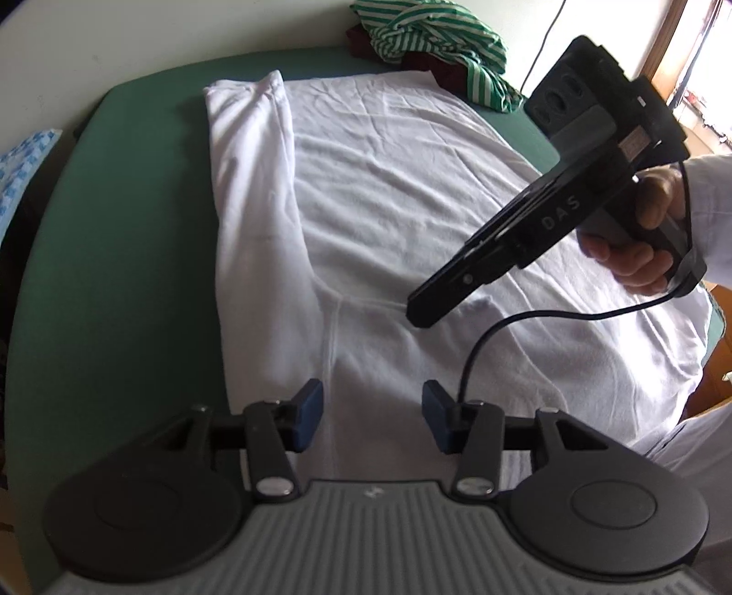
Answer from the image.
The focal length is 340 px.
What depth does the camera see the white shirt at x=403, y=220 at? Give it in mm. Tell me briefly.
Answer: Looks like 263 mm.
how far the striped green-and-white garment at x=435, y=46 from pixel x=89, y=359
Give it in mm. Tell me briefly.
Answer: About 607 mm apart.
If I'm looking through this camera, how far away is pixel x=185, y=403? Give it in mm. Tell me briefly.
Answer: Estimated at 163 mm.
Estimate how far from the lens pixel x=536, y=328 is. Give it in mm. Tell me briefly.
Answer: Somewhere near 214 mm.
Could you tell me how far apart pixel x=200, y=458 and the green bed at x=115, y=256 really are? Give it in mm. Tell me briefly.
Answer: roughly 226 mm
